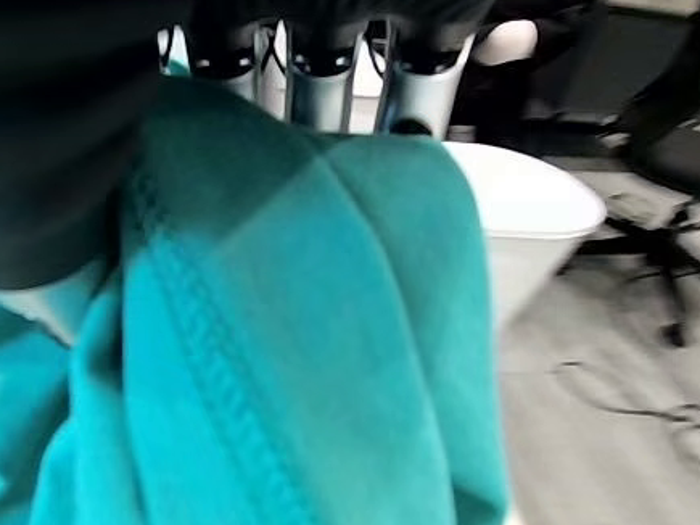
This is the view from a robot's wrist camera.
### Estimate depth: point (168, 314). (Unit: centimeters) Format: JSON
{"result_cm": 6.7}

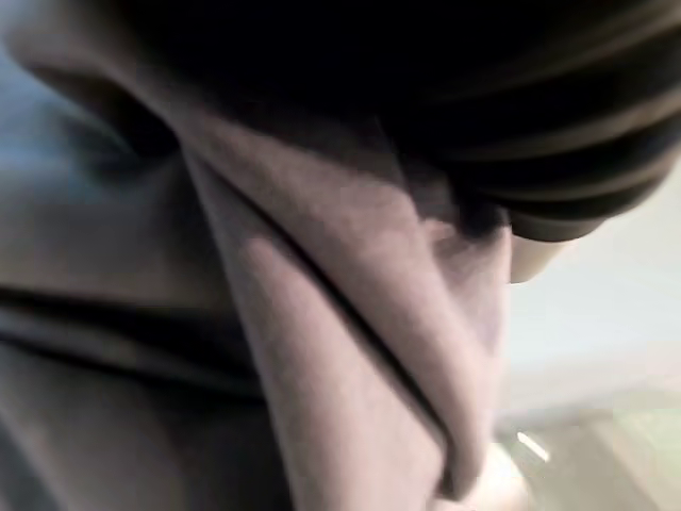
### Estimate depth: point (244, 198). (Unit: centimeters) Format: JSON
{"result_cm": 6.3}

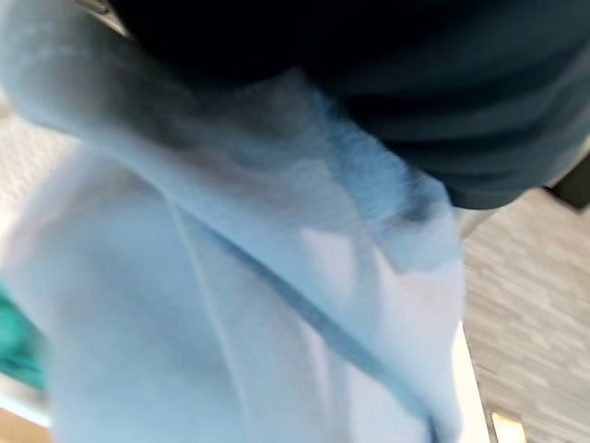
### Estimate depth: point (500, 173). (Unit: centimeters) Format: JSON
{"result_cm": 8.1}

